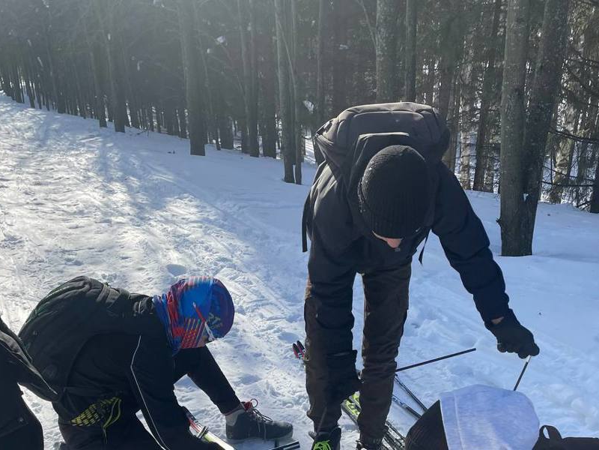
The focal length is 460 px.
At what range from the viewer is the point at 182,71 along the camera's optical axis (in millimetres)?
25304

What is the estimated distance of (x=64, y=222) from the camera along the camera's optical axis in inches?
272

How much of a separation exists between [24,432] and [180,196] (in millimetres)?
7016

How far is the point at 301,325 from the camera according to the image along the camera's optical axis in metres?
4.27

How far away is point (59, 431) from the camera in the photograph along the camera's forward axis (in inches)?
116

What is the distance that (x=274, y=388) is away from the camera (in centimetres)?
343

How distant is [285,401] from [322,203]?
5.71 ft

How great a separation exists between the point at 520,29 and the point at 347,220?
5041mm

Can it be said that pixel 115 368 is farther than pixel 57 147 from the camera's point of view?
No

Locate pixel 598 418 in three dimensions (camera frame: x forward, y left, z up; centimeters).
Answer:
(298, -194, -125)

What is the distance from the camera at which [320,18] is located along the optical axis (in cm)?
1371

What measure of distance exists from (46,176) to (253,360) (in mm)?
8341

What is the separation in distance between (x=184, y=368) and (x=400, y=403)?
5.05ft

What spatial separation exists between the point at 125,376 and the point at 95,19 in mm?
22717

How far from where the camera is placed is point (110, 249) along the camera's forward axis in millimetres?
5875

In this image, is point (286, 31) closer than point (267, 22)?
Yes

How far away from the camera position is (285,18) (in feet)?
46.2

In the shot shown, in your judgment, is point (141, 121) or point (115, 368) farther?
point (141, 121)

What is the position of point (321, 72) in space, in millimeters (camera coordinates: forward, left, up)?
(13797, -660, 4531)

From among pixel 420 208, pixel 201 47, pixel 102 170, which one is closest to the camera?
pixel 420 208

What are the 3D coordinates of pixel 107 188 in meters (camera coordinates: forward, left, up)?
(9.03, 3.71, 0.70)

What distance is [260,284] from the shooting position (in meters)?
5.08

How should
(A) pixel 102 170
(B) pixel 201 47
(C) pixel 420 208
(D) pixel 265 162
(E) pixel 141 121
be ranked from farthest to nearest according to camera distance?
(E) pixel 141 121 → (B) pixel 201 47 → (D) pixel 265 162 → (A) pixel 102 170 → (C) pixel 420 208
